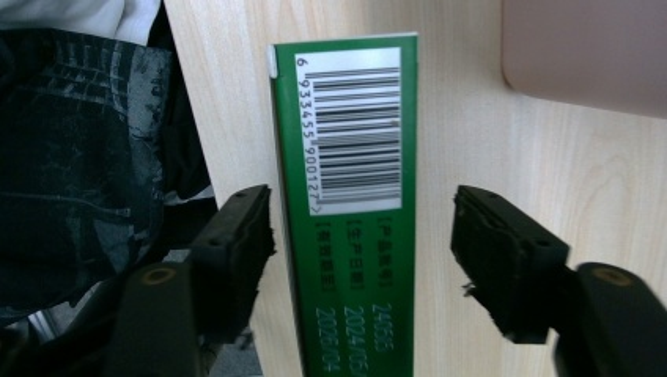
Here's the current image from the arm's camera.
Query: For this image, is the point at column 438, row 215 less than 20 inches away from the camera? Answer yes or no.
Result: yes
Query: distance camera the point at column 114, row 157
Result: about 10.0 inches
Query: Estimate depth: the point at column 442, row 156.
Result: about 8.2 inches
Query: How far does the point at column 143, row 121 sit from the point at column 442, row 156?
Result: about 8.1 inches
Query: Which is further into the scene, the point at column 143, row 121 or the point at column 221, row 294?
Result: the point at column 143, row 121
Query: Judging by depth only, is the point at column 200, row 266 nearer to the viewer than the point at column 419, row 267? Answer yes or no.
Result: yes
Query: how far the point at column 200, row 266 from the point at column 114, row 157
Result: about 9.0 inches
